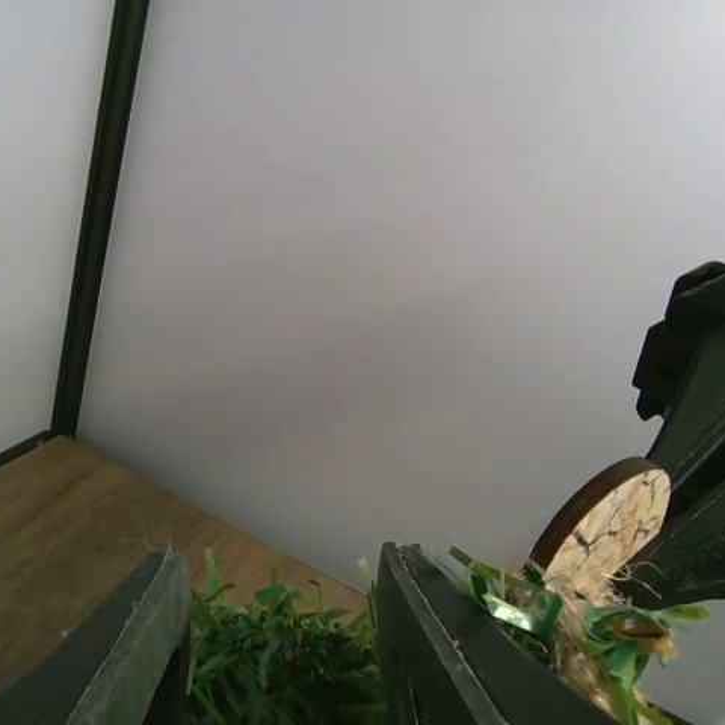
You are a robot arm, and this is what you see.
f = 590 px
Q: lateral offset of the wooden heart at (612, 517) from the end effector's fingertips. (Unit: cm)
Right 6.7 centimeters
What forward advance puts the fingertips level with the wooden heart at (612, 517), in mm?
24 millimeters
